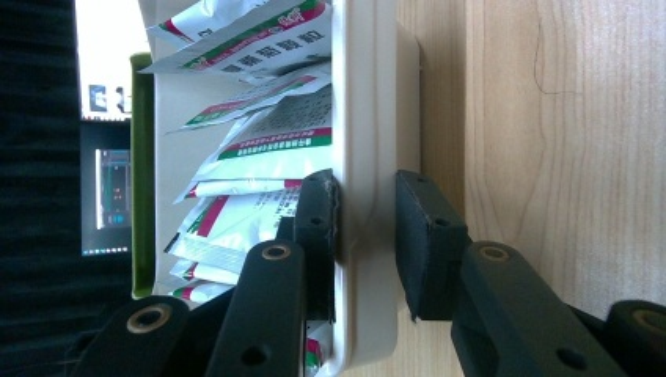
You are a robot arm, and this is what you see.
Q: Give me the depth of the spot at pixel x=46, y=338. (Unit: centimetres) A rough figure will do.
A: 166 cm
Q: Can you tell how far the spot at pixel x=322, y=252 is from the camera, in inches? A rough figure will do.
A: 3 in
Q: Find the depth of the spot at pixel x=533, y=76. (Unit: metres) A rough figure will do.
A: 0.10 m
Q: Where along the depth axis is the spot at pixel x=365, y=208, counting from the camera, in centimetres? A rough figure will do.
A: 9 cm
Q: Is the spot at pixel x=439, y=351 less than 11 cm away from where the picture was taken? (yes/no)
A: No
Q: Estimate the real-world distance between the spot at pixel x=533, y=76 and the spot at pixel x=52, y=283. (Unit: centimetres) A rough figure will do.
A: 217 cm
